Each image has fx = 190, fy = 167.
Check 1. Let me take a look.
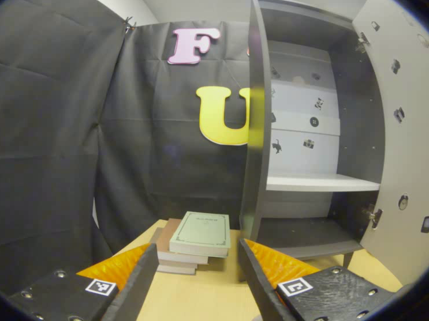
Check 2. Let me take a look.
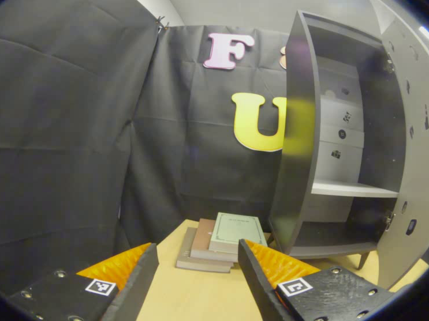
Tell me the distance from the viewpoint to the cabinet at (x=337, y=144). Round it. 26 inches
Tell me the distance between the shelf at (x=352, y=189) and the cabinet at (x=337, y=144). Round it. 12 inches
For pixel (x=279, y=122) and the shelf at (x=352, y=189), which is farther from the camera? pixel (x=279, y=122)
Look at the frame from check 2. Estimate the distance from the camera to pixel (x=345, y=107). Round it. 26 inches
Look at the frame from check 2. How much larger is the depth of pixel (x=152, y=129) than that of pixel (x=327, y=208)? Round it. 12 inches
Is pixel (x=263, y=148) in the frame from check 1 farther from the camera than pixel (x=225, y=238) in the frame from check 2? no
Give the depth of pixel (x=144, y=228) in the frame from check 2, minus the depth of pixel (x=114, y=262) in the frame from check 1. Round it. 34 inches
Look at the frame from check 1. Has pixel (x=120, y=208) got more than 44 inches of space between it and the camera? no
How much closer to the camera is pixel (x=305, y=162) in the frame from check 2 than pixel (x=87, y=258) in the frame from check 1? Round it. 9 inches
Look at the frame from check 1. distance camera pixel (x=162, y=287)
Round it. 14 inches
